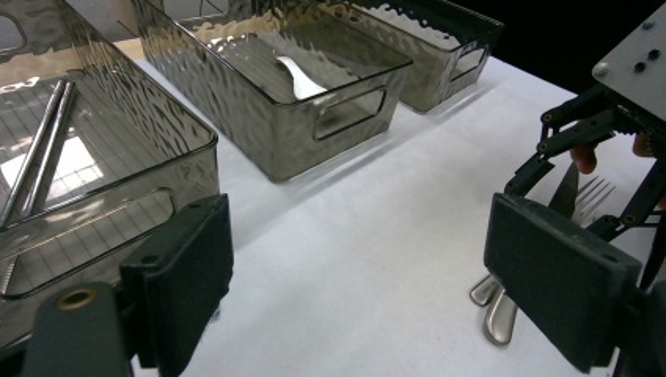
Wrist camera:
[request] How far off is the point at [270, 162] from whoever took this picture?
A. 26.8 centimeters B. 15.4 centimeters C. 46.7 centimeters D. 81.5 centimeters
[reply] A.
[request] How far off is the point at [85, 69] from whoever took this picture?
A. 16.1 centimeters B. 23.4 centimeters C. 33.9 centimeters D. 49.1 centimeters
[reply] C.
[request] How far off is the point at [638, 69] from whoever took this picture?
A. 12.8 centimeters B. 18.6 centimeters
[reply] B.
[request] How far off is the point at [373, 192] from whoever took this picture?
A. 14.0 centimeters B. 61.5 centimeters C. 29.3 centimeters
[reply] C.
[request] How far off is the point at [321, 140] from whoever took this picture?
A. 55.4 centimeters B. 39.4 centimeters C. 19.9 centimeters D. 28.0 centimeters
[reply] D.
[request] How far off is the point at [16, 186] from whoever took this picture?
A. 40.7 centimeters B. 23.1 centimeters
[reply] B.
